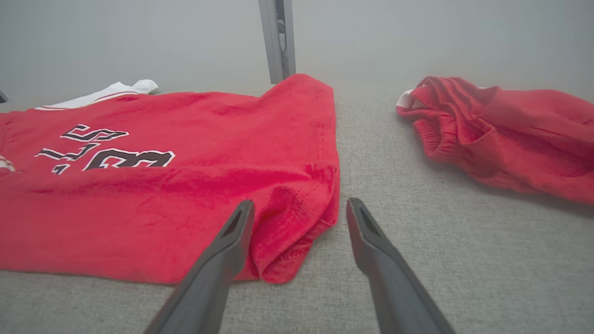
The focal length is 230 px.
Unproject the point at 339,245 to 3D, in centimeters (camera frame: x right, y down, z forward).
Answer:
(2.6, 3.7, 13.9)

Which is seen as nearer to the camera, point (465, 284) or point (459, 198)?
point (465, 284)

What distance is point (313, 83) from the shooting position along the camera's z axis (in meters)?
0.25

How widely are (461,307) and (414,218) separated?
0.05 m

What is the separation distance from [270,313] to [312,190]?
0.221 feet

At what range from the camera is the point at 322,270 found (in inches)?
5.10

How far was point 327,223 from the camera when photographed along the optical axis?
127 mm

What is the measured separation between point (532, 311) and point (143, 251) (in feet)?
0.70

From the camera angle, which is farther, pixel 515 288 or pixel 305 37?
pixel 305 37

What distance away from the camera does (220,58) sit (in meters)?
0.57

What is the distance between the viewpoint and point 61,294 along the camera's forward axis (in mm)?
129

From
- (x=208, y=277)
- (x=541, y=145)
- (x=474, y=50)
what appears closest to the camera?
(x=208, y=277)

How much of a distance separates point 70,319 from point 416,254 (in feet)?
0.65

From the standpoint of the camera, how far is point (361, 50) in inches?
20.69

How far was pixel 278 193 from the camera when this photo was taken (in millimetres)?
127

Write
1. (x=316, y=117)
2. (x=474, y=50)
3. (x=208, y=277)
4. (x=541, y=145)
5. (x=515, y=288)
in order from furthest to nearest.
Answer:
1. (x=474, y=50)
2. (x=316, y=117)
3. (x=541, y=145)
4. (x=515, y=288)
5. (x=208, y=277)

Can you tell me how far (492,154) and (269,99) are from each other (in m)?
0.20

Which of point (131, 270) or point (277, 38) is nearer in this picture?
point (131, 270)

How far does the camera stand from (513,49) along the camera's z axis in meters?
0.48

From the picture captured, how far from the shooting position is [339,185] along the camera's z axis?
17.0cm

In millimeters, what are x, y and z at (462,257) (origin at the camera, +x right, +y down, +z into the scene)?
(96, 42, 130)

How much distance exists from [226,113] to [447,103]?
0.672 ft

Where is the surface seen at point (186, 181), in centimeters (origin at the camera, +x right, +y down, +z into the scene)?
(-7.8, -0.3, 16.1)
